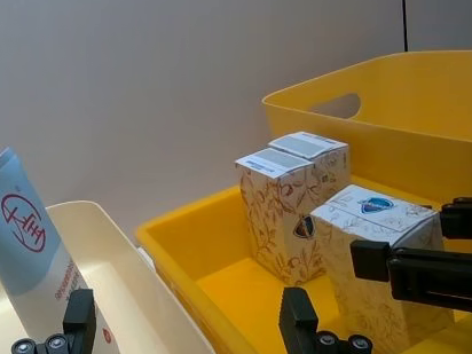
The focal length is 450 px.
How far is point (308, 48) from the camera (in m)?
0.517
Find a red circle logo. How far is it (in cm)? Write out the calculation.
Pixel: (22, 217)
Opposite edges: (10, 194), (41, 250)
Apparent span = sqrt((41 - 10)^2 + (250 - 194)^2) = 64 px
Actual span: about 3.7 cm
Distance from the camera = focal length * actual span / apparent span = 450 * 3.7 / 64 = 26.0 cm
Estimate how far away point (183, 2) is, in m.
0.452
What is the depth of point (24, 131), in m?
0.437
